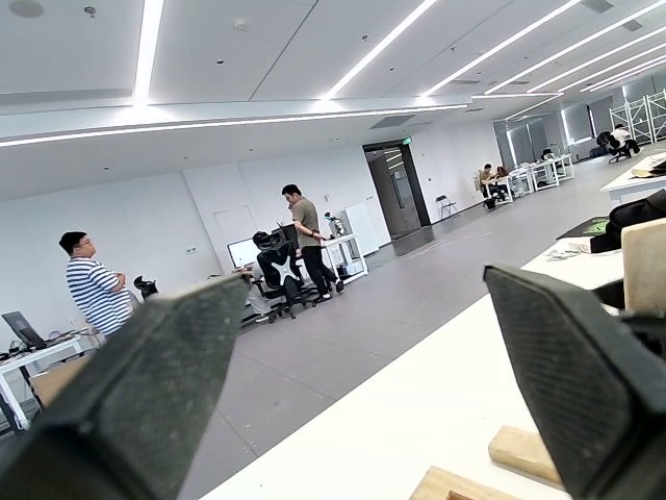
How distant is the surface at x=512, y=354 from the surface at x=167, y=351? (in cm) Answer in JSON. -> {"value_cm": 8.3}
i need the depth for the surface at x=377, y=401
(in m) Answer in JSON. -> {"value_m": 0.504}
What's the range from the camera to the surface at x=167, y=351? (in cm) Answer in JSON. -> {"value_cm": 6.1}
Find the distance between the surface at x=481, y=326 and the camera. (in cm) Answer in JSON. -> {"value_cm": 62.9}
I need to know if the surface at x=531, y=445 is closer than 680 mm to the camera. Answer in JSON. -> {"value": true}
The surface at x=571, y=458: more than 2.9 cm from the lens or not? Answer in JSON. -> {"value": true}
